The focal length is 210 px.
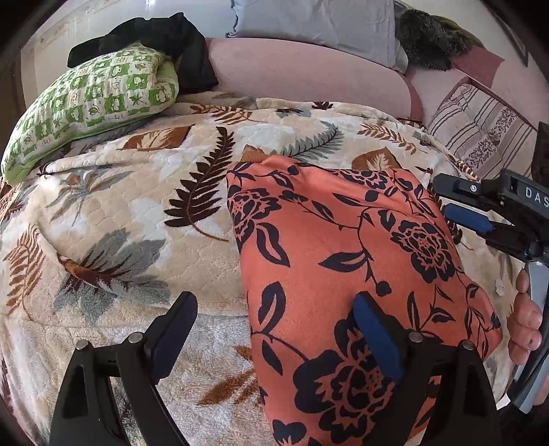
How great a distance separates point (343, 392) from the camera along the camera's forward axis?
8.1 cm

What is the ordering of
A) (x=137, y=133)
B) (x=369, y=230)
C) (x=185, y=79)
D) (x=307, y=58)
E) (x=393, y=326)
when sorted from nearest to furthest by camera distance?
(x=393, y=326), (x=369, y=230), (x=137, y=133), (x=185, y=79), (x=307, y=58)

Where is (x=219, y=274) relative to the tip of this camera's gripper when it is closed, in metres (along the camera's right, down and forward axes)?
(-0.046, -0.001, 0.044)

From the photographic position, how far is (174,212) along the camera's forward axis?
8.32 inches

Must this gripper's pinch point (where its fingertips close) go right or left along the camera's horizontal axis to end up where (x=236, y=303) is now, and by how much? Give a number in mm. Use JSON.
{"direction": "left", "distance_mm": 28}

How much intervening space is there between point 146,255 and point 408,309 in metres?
0.220

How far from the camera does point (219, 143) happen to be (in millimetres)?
309

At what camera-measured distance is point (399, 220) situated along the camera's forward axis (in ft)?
0.560

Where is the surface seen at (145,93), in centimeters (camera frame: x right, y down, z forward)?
(-23.7, -26.4, 27.0)

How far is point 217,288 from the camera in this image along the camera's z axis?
0.161 meters

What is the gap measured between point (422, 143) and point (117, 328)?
746 mm

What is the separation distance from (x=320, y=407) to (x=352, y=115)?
0.594m

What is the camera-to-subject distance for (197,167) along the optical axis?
26.4 cm

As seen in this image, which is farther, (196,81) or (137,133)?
(196,81)

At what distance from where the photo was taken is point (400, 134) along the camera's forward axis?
45.4 cm

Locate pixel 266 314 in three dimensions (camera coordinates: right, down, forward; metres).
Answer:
(-0.004, 0.043, 0.108)

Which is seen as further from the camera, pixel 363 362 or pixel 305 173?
pixel 305 173

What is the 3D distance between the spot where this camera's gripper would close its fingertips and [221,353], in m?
0.062

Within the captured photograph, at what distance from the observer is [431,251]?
0.487ft

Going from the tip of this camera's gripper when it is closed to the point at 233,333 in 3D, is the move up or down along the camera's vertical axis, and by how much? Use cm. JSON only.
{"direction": "down", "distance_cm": 3.7}

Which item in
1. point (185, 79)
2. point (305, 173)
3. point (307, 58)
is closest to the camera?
point (305, 173)

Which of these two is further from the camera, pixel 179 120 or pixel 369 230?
pixel 179 120

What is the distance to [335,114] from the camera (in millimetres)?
438

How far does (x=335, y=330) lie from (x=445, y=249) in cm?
14.7

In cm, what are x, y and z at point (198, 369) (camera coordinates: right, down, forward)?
(-5.3, 9.4, 12.0)

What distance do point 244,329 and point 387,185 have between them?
0.695 feet

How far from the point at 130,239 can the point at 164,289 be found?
7.5cm
